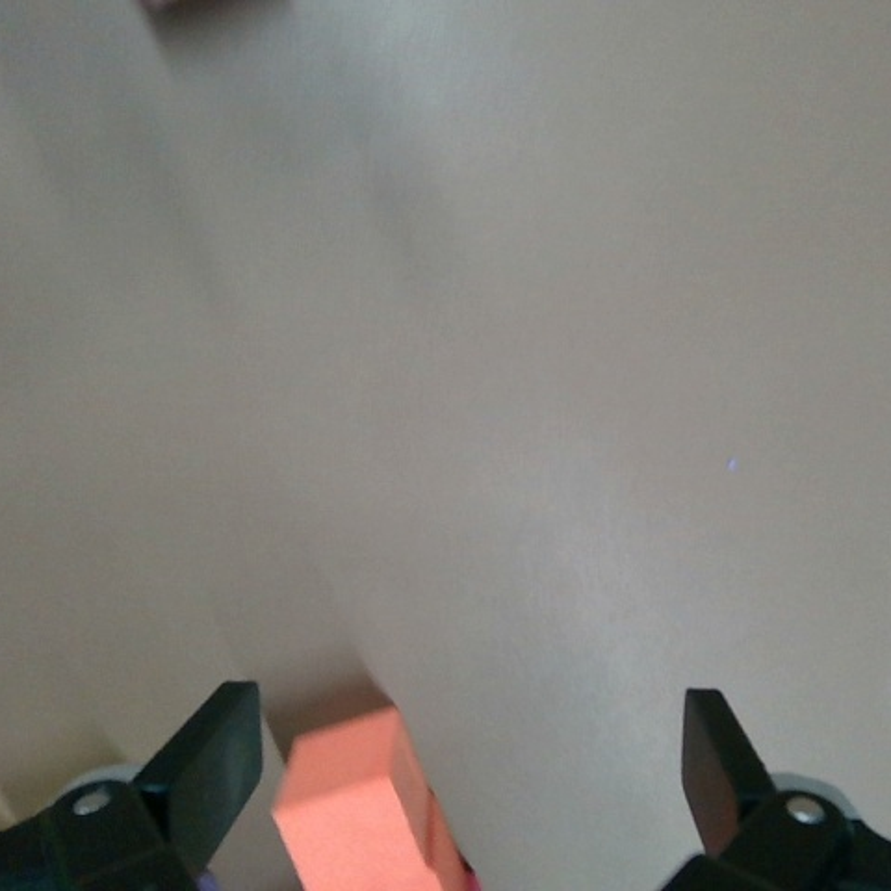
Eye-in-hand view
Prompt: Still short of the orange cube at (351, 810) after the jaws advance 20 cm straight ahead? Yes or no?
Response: No

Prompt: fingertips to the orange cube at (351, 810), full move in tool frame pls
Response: Left: 6.9 cm, then down: 12.2 cm, then forward: 16.5 cm

